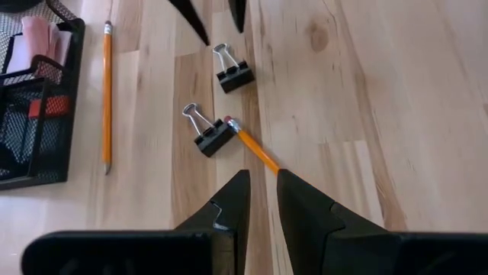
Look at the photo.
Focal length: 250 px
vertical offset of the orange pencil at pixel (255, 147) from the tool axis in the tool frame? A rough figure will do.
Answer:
Move the gripper 1 inch down.
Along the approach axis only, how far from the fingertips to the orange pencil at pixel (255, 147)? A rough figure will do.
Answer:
Estimated 4 inches.
